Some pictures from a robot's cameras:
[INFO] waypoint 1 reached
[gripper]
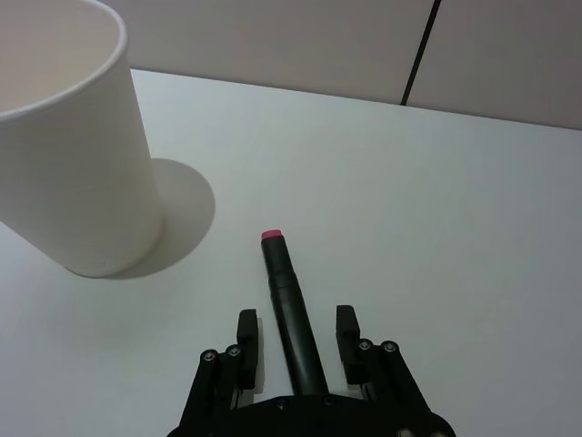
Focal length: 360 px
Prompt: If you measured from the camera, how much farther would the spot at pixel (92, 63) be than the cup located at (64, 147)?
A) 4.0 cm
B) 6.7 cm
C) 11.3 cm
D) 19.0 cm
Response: A) 4.0 cm

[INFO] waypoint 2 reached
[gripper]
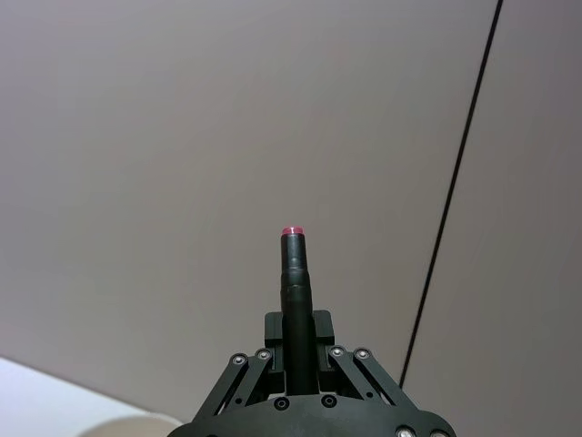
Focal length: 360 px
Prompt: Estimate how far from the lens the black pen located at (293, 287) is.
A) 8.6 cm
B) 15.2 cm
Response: B) 15.2 cm

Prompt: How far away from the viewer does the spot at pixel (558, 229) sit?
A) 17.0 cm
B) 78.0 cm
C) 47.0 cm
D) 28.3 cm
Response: D) 28.3 cm

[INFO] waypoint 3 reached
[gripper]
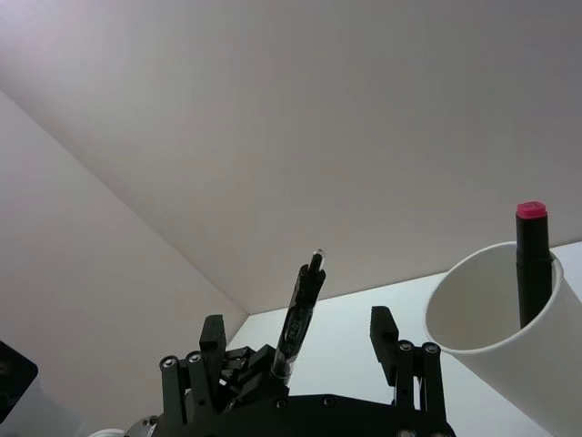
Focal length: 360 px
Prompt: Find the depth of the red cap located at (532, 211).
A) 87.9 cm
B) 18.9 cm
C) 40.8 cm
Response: B) 18.9 cm

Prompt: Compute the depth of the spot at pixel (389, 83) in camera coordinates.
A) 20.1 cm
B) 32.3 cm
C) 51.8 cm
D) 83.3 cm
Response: B) 32.3 cm

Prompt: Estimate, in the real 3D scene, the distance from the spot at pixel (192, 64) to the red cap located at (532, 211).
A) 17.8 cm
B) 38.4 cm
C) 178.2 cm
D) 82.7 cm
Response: B) 38.4 cm

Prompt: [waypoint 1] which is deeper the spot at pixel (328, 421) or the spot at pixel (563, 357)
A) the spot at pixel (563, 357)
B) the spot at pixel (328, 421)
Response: A) the spot at pixel (563, 357)

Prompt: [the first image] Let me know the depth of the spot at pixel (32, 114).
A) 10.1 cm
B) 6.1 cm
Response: A) 10.1 cm

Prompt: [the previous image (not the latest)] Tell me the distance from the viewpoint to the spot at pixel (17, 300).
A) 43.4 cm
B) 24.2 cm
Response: A) 43.4 cm

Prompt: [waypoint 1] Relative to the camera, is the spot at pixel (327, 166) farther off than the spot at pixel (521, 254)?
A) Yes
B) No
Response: A) Yes

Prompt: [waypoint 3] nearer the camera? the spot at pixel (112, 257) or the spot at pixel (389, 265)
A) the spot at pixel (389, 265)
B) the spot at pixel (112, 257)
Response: A) the spot at pixel (389, 265)

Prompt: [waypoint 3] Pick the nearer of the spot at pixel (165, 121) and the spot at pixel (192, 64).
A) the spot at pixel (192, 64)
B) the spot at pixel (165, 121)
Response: A) the spot at pixel (192, 64)

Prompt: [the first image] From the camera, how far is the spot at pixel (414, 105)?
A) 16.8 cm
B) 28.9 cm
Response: B) 28.9 cm

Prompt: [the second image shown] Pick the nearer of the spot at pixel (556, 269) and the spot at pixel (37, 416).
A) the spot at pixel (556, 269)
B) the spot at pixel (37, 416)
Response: A) the spot at pixel (556, 269)

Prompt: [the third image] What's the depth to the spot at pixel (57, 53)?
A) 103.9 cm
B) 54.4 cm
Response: B) 54.4 cm

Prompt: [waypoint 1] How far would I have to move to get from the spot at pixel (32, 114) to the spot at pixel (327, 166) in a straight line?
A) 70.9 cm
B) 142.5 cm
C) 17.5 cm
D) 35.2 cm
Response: C) 17.5 cm

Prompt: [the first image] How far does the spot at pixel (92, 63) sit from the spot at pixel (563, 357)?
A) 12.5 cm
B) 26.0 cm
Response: B) 26.0 cm

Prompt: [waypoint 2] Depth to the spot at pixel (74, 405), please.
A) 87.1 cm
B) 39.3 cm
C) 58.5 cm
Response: B) 39.3 cm

